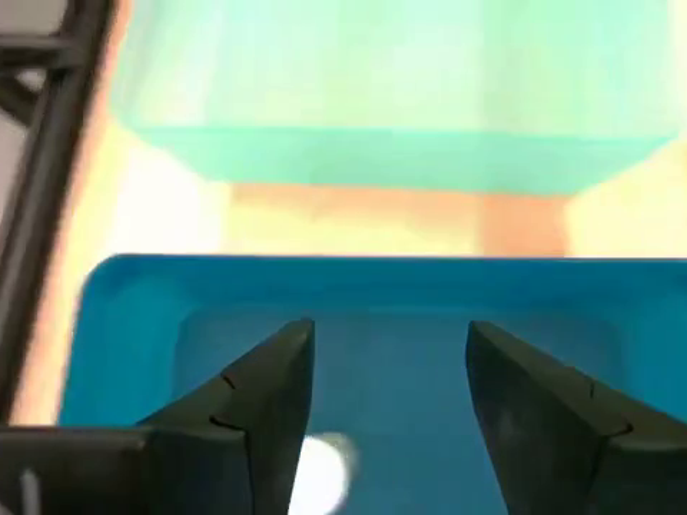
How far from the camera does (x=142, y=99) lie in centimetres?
26.1

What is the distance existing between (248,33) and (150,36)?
6.0cm

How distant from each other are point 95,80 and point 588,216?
1.007 ft

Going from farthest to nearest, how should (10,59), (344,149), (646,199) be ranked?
(10,59), (646,199), (344,149)

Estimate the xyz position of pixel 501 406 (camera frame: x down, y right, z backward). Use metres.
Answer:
(0.028, 0.029, -0.084)

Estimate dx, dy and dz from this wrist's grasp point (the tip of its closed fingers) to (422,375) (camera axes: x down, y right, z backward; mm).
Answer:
(39, 28, -121)

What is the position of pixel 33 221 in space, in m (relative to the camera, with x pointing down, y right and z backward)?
(-0.020, -0.173, -0.260)

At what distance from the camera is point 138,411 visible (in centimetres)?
22.1

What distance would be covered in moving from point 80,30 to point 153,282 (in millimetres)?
188

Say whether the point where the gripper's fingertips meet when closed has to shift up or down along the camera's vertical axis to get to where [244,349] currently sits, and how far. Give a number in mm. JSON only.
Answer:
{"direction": "down", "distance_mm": 28}

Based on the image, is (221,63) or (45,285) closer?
(45,285)

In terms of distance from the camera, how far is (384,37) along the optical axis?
29.0 cm

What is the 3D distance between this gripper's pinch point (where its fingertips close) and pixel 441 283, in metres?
0.103

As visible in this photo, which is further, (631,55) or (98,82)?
(98,82)

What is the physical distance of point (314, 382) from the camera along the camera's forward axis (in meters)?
0.234

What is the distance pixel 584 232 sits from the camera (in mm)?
242

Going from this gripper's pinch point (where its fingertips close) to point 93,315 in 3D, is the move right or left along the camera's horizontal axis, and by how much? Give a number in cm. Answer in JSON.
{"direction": "left", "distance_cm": 11.5}

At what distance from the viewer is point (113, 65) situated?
0.300 meters

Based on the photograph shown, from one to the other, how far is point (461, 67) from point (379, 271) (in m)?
0.155

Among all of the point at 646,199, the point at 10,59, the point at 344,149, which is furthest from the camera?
the point at 10,59

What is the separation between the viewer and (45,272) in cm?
26.7

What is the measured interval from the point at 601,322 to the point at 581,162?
0.080m

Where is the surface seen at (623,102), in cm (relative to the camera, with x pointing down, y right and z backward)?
(-8.8, 15.9, -25.9)

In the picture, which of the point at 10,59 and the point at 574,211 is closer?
the point at 574,211

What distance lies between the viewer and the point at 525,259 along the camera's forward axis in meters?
0.178

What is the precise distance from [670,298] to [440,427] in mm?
116

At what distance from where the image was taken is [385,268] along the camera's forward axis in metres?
0.192
